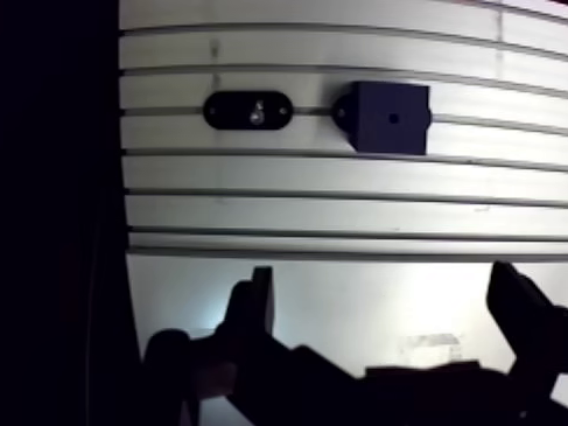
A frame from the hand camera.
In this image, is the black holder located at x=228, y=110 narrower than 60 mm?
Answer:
yes
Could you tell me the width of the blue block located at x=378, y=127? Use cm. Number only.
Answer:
7.4
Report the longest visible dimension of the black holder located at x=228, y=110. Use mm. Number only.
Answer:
107
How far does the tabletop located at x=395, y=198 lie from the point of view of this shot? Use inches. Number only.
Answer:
21.6
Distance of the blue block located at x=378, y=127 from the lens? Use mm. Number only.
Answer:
449
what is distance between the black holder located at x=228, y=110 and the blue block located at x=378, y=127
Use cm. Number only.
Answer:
17.3
